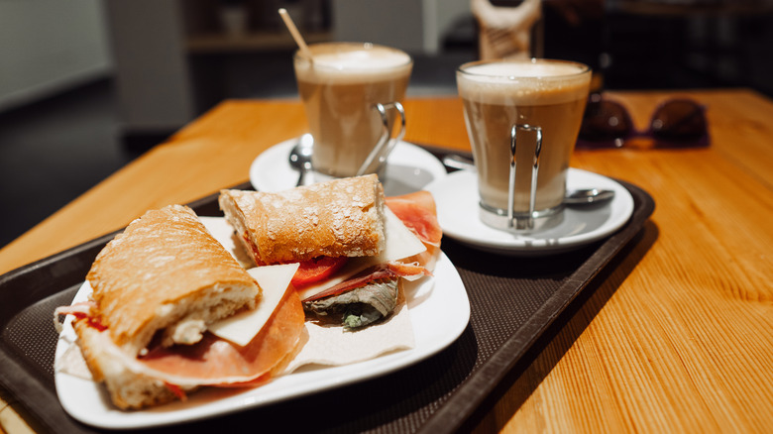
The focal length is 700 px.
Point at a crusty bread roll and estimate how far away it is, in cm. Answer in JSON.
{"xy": [165, 280], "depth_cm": 33.3}
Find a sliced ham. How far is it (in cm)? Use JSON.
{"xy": [218, 354], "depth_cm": 32.8}
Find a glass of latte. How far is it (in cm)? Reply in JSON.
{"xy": [522, 135], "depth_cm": 47.5}
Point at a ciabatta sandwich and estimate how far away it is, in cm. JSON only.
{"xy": [176, 314], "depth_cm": 32.7}
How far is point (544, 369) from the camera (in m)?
0.361
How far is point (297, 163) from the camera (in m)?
0.613
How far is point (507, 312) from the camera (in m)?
0.399
